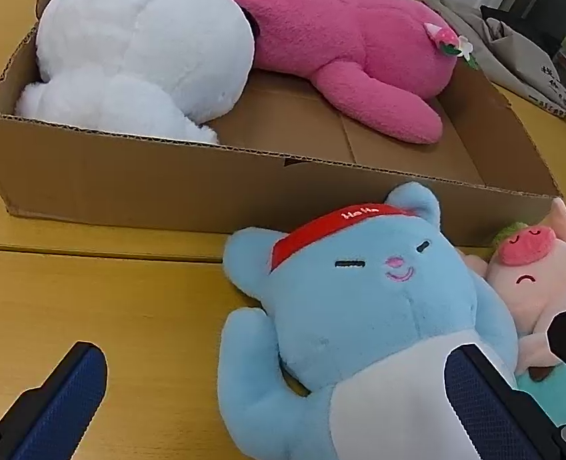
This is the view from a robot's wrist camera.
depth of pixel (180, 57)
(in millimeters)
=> 231 mm
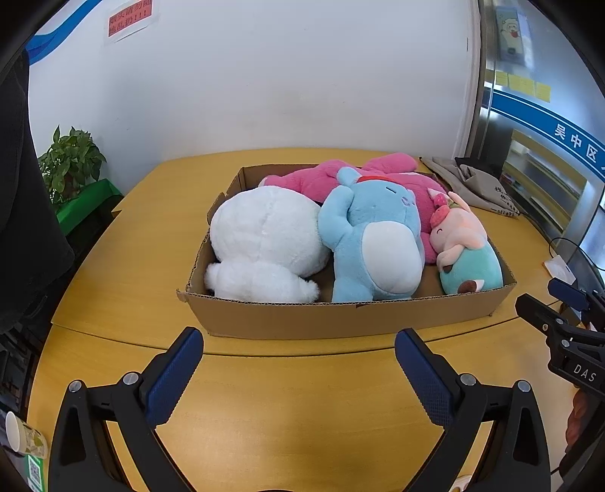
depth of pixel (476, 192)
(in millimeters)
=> 558 mm
